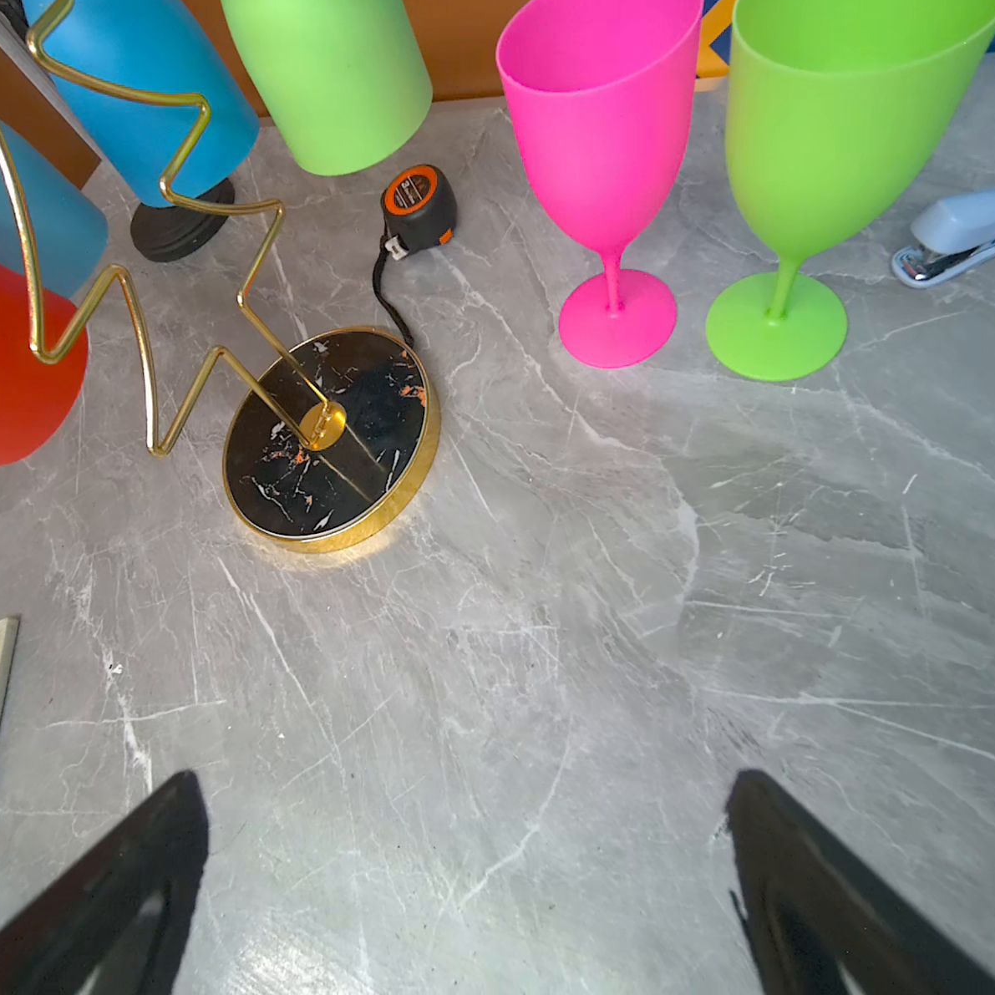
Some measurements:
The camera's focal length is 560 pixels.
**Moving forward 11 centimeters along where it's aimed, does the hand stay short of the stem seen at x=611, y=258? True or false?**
true

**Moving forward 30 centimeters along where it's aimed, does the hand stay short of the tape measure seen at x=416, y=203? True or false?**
true

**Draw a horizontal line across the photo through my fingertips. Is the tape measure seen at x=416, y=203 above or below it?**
above

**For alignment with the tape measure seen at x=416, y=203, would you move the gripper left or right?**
left

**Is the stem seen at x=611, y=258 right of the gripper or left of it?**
right

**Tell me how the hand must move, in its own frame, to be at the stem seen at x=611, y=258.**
7.7 centimeters to the right, 5.2 centimeters up, 27.0 centimeters forward

